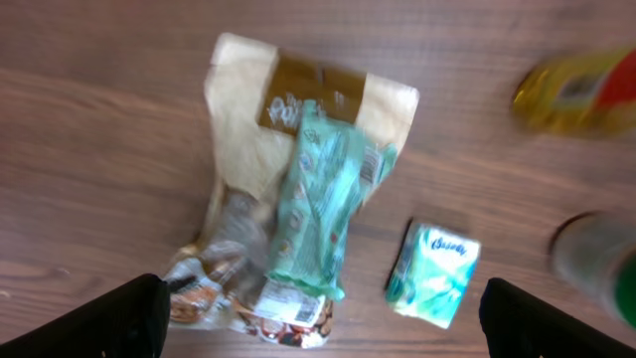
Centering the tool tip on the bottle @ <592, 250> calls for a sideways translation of 8.0 in to the right.
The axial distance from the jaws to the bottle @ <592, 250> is 4.7 in.
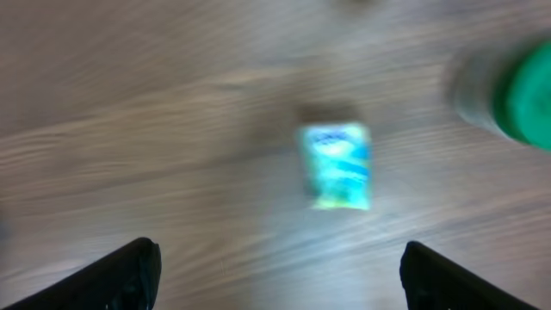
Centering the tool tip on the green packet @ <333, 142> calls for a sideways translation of 1.8 in to the right.
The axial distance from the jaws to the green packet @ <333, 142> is 5.3 in.
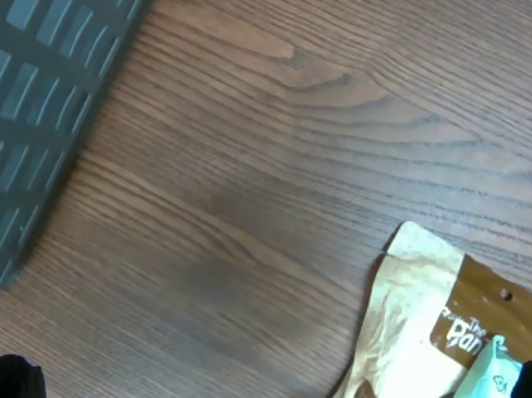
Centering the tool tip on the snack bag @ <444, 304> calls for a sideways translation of 4.1 in to the right.
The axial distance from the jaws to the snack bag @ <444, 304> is 6.5 in.
